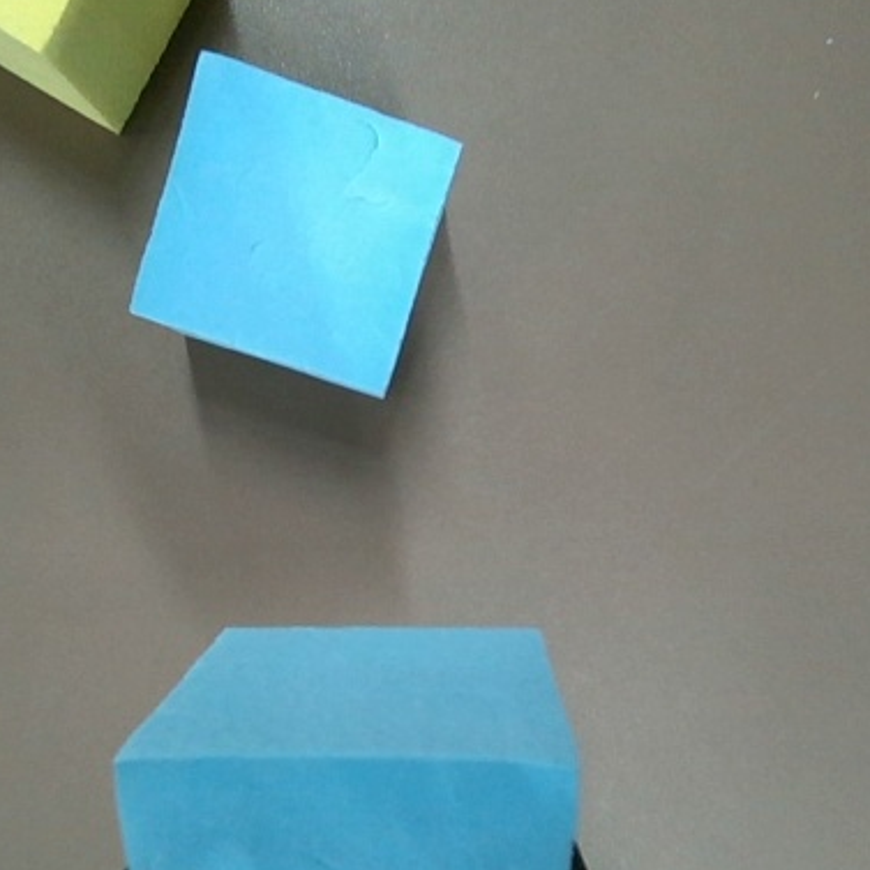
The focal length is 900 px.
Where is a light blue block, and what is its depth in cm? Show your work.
Position in the image: (349, 799)
Edge pixels: (128, 852), (568, 852)
Span in the image = 568 - 128 = 440 px
Actual span ~ 5.8 cm
Depth = focal length * actual span / span in the image = 900 * 5.8 / 440 = 11.9 cm
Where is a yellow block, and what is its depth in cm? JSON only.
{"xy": [81, 33], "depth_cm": 20.1}
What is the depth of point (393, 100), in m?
0.253
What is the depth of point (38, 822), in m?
0.276
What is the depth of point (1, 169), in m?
0.250
